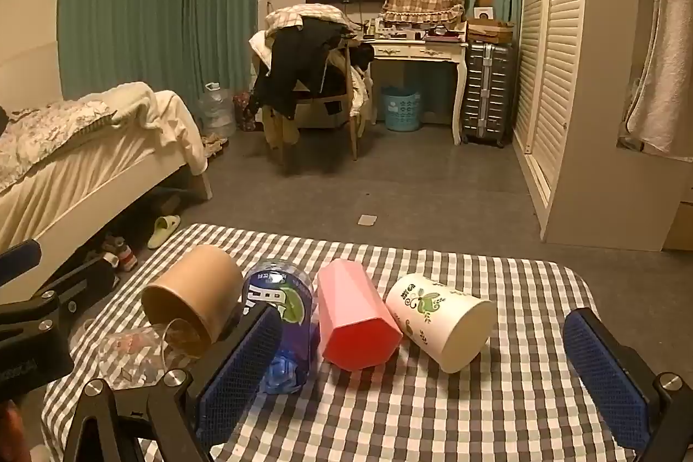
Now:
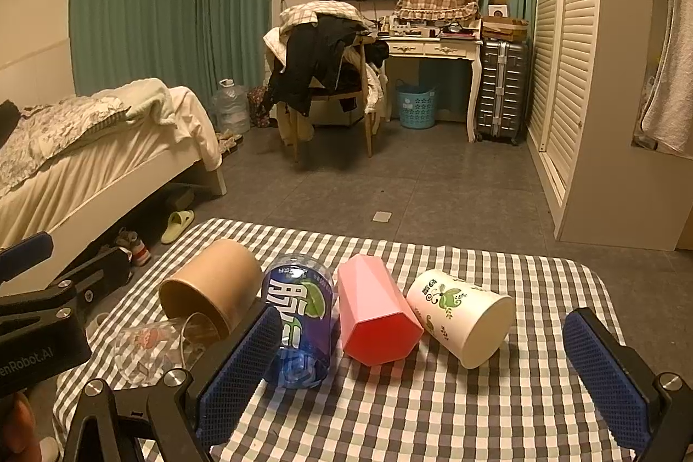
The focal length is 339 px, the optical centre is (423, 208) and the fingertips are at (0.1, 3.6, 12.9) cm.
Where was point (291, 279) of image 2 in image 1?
[270, 284]
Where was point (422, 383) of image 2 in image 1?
[403, 387]
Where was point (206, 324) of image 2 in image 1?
[187, 329]
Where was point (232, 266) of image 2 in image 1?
[212, 272]
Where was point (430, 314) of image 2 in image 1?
[409, 318]
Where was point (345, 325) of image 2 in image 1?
[324, 330]
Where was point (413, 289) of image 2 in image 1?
[392, 294]
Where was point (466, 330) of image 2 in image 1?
[445, 334]
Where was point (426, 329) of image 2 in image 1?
[405, 334]
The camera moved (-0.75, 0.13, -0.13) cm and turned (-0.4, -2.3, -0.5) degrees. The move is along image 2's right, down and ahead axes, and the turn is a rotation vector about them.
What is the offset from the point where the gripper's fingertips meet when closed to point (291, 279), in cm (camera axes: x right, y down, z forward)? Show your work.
In image 1: (270, 284)
Lens distortion: too large to triangulate
Depth ≈ 26.9 cm
Right of the camera ≈ -11.2 cm
Down from the camera ≈ 6.0 cm
From the fingertips = (right, down, depth) − fingertips = (-11.2, 6.0, 26.9) − (0.1, 3.6, 12.9) = (-11.3, 2.4, 14.0) cm
Between the fingers? no
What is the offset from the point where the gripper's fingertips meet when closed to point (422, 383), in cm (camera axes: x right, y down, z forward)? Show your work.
In image 1: (403, 387)
Lens distortion: too large to triangulate
Depth ≈ 25.9 cm
Right of the camera ≈ -0.1 cm
Down from the camera ≈ 14.7 cm
From the fingertips = (right, down, depth) − fingertips = (-0.1, 14.7, 25.9) − (0.1, 3.6, 12.9) = (-0.2, 11.1, 13.0) cm
Between the fingers? no
